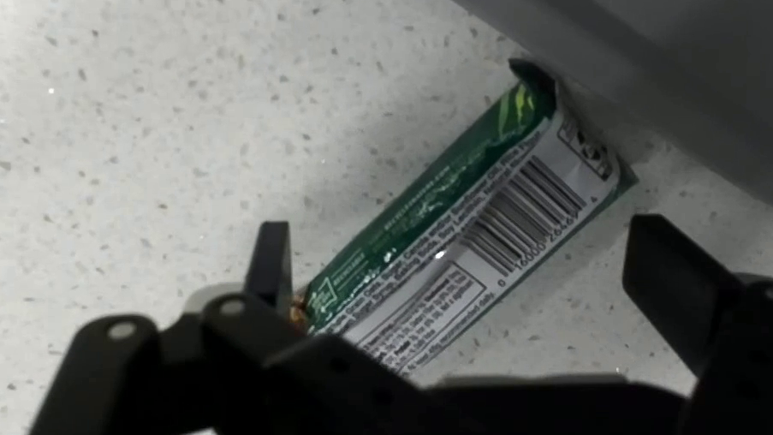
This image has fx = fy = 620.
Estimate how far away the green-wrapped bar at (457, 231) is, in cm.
18.8
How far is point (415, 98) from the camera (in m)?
0.184
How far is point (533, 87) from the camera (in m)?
0.169
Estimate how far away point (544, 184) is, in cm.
17.3
